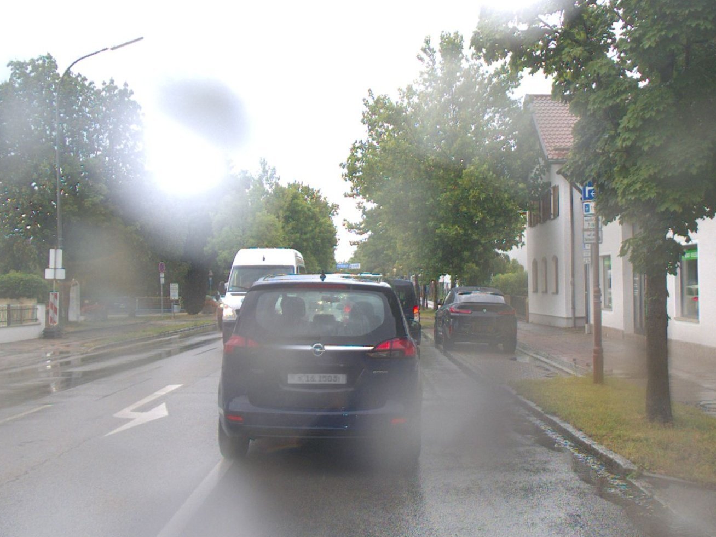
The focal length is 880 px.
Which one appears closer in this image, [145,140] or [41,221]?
[41,221]

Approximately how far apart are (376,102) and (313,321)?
3288cm

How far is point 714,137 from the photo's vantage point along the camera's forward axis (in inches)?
333

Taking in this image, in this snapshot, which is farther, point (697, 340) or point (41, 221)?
point (41, 221)

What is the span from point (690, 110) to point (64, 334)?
27.4 m

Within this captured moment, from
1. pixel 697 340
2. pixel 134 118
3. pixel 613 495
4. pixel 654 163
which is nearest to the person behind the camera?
pixel 654 163

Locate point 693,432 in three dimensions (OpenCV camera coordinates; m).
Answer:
(3.27, 1.52, 8.48)

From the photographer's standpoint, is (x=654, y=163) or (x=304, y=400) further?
(x=654, y=163)

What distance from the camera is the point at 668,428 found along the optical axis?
911 centimetres

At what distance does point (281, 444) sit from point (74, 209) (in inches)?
1224

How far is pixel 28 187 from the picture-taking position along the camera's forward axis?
38.2 meters

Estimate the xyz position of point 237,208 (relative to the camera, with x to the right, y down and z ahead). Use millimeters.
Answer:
(-7625, -3605, 56161)

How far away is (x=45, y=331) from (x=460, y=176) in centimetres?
1691

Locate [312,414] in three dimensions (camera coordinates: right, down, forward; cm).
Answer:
(-36, 112, 712)

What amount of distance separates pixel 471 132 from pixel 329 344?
95.7ft

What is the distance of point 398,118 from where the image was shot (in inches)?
1396

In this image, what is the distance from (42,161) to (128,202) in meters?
3.70

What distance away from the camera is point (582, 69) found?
9.74 meters

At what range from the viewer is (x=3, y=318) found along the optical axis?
30683mm

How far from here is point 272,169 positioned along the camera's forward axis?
62446mm

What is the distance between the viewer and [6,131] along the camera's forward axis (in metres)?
36.8

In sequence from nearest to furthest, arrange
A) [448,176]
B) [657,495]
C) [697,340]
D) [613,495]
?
1. [657,495]
2. [613,495]
3. [697,340]
4. [448,176]

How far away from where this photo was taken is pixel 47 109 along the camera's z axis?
3687 centimetres
